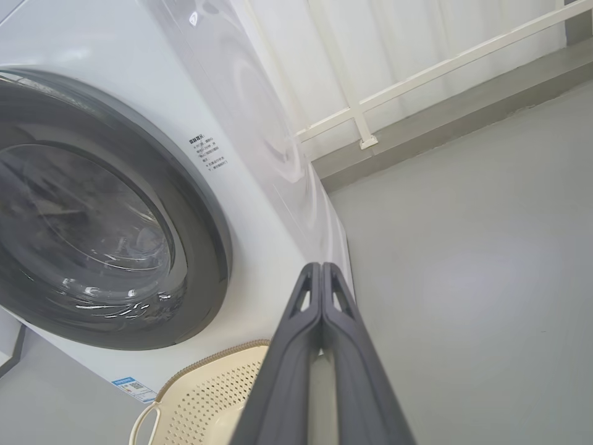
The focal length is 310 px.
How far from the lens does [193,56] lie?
1.300 ft

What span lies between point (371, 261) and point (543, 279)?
0.400m

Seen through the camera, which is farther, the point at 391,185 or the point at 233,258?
the point at 391,185

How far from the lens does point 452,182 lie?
97.1 centimetres

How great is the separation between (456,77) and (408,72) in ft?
0.748

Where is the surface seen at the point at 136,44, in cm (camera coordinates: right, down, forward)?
(-17.8, -19.8, 35.9)

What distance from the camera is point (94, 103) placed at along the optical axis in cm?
36.6

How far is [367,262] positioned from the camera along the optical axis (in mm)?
853

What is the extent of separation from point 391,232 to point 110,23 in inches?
30.90

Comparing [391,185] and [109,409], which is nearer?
[109,409]

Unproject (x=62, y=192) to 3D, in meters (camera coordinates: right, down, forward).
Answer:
(-0.368, -0.046, 0.492)

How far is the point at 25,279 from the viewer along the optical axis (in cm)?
56.7

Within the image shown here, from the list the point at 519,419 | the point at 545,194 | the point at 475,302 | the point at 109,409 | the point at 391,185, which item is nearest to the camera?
the point at 519,419

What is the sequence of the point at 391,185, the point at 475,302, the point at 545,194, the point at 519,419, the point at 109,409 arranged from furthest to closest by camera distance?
the point at 391,185 > the point at 109,409 > the point at 545,194 > the point at 475,302 > the point at 519,419

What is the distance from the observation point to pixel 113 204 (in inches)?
19.63

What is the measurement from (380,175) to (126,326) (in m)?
1.035

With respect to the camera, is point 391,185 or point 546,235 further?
point 391,185

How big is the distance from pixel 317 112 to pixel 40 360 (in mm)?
1724

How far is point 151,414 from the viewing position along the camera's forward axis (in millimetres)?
575

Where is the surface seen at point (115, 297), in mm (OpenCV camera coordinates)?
(-350, 146, 591)

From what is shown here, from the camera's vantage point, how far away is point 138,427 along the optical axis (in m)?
0.539

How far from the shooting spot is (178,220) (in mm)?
448

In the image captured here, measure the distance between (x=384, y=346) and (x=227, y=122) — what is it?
1.681 ft
